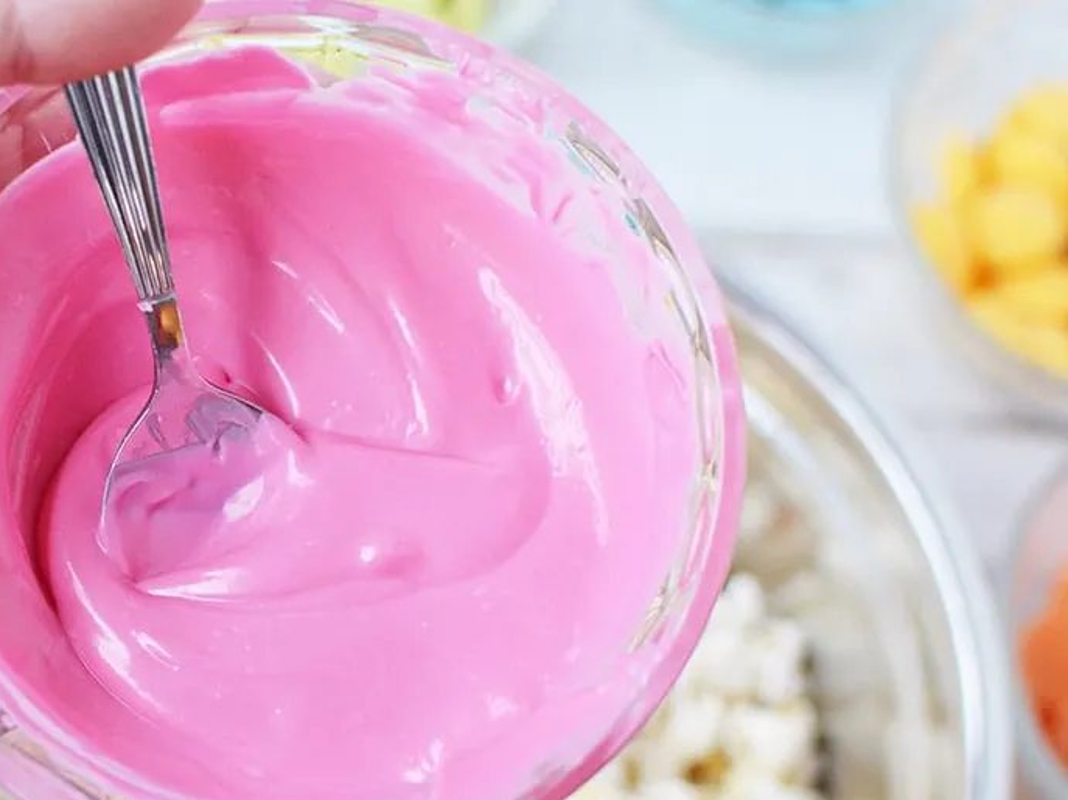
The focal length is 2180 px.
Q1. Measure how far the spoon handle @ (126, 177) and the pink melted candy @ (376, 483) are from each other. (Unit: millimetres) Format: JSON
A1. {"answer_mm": 61}

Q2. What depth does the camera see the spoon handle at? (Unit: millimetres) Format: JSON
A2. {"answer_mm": 299}

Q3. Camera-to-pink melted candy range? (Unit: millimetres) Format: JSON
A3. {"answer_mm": 325}

